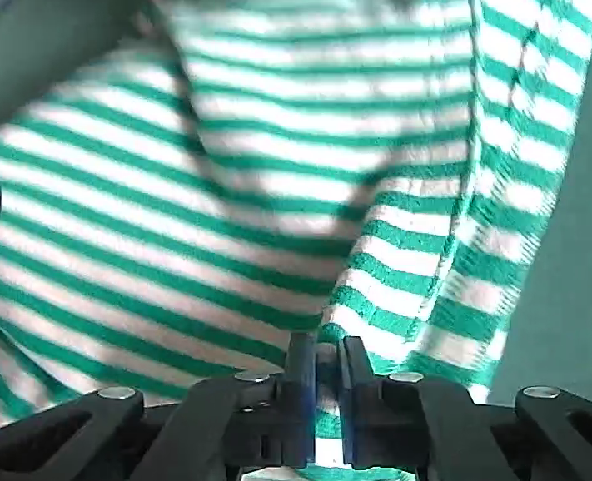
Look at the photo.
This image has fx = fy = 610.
* **the striped garment at (256, 171) depth estimate (centimeters):** 21.4
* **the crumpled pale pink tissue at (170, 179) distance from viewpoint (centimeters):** Not in this picture.
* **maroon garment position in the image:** Not in the image.
